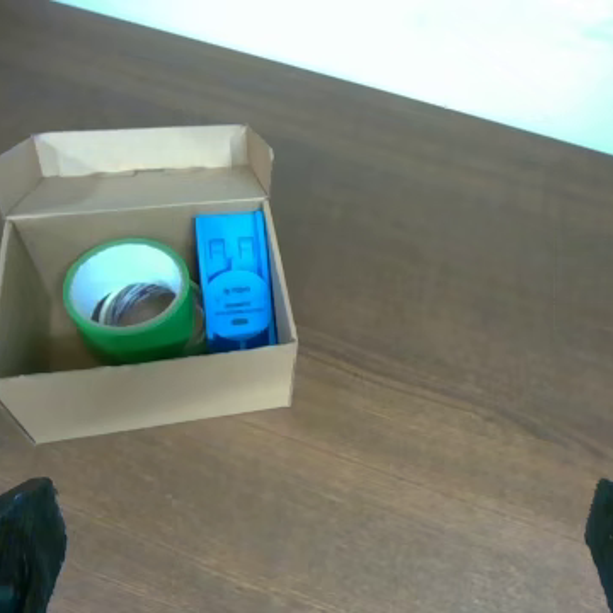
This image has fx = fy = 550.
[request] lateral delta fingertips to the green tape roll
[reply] left 16.8 centimetres
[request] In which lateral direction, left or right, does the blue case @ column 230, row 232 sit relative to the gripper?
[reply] left
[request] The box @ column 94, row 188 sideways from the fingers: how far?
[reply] left 19.2 centimetres
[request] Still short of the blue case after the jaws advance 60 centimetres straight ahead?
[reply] no
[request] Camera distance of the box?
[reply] 44.1 centimetres
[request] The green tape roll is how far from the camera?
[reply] 45.1 centimetres
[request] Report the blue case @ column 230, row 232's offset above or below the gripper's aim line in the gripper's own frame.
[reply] down 5.8 centimetres
